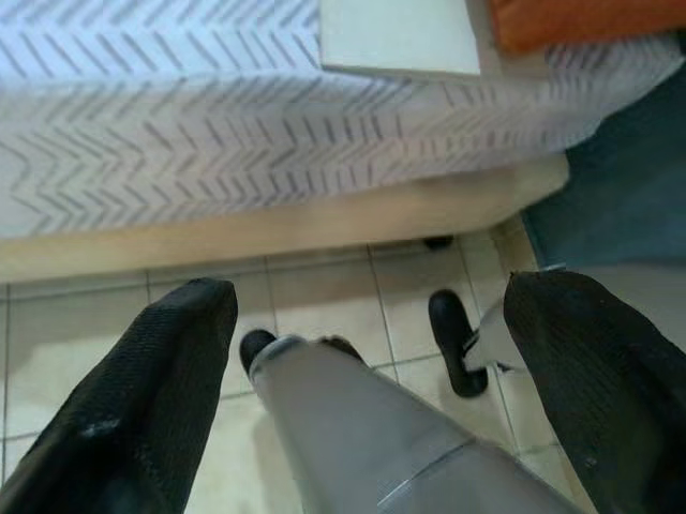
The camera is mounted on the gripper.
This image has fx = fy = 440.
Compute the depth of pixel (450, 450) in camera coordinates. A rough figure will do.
14 cm.

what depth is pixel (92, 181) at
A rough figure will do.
40 cm.

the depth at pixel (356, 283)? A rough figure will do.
74 cm.

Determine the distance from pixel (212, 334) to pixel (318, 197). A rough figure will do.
41 cm.

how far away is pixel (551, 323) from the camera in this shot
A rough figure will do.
8 cm.

